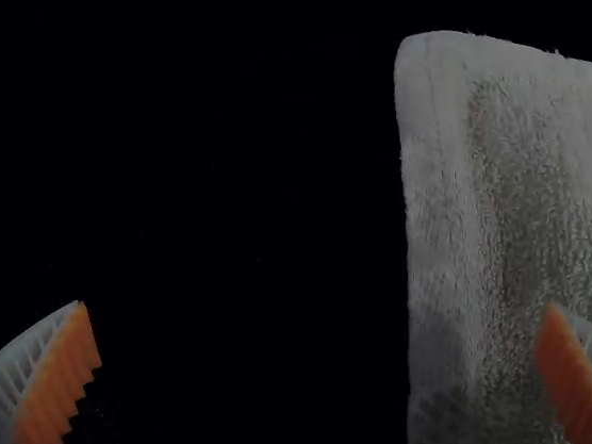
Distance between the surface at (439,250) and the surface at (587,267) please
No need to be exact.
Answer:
41mm
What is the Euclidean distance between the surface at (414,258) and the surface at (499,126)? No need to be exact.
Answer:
44mm
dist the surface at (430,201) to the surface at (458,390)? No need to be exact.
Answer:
47mm
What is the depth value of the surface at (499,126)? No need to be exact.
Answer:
149mm
